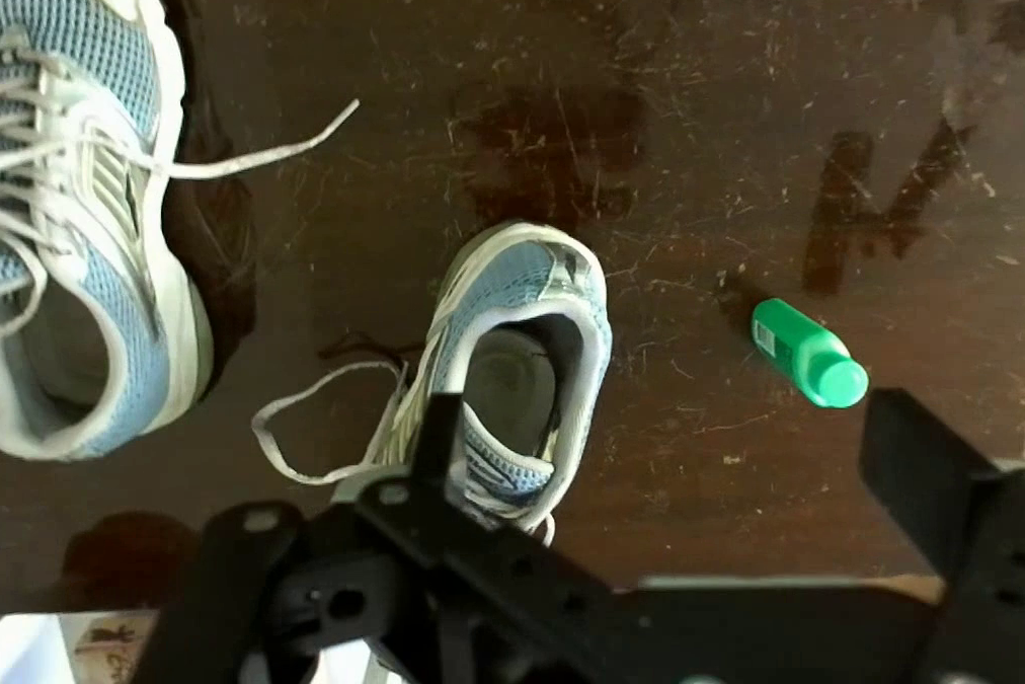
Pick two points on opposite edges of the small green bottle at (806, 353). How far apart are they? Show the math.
True span ≈ 3.1 cm
Opposite edges: (785, 375), (830, 331)
Span in the image = sqrt((830 - 785)^2 + (375 - 331)^2) = 63 px
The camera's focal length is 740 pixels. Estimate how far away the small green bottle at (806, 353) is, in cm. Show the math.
Depth = focal length * true span / span in the image = 740 * 3.1 / 63 = 36.4 cm
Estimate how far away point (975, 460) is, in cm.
12.9
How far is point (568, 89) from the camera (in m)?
0.391
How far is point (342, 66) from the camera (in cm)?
39.0
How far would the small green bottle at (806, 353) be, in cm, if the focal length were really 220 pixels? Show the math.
Depth = focal length * true span / span in the image = 220 * 3.1 / 63 = 10.8 cm
